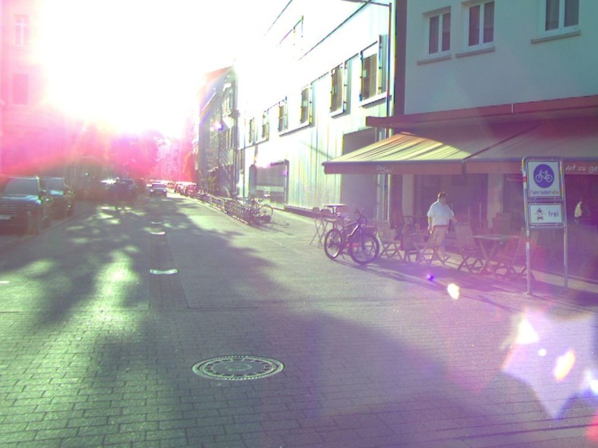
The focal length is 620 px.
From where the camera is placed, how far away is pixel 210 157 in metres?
74.0

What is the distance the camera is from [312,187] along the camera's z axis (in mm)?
29628

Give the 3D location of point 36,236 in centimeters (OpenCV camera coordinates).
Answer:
(-748, 34, 1796)

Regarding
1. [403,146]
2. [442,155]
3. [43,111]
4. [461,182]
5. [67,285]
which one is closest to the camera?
[67,285]

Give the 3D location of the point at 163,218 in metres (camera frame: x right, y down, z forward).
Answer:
(-6.25, -0.25, 28.96)

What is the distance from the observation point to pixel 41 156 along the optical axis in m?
43.5

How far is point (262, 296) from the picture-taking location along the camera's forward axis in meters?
9.04

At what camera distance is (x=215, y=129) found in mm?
76803

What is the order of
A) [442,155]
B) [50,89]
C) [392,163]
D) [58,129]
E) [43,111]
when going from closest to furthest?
[442,155] → [392,163] → [43,111] → [50,89] → [58,129]

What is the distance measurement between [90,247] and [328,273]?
7292 millimetres

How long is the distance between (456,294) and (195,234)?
13.0m

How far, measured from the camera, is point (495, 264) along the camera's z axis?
11639 millimetres

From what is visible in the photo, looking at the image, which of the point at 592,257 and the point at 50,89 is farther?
the point at 50,89

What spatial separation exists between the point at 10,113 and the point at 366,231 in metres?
32.3

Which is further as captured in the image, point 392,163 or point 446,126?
point 446,126

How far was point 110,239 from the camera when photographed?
716 inches

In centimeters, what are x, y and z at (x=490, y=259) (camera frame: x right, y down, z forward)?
(427, 76, 1363)

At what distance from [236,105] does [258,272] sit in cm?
4647

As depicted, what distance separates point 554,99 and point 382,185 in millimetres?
8133

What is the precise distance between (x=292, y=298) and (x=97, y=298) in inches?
109

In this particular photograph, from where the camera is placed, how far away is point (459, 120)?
16.6m

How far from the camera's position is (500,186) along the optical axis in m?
16.3

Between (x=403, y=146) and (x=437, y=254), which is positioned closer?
(x=437, y=254)
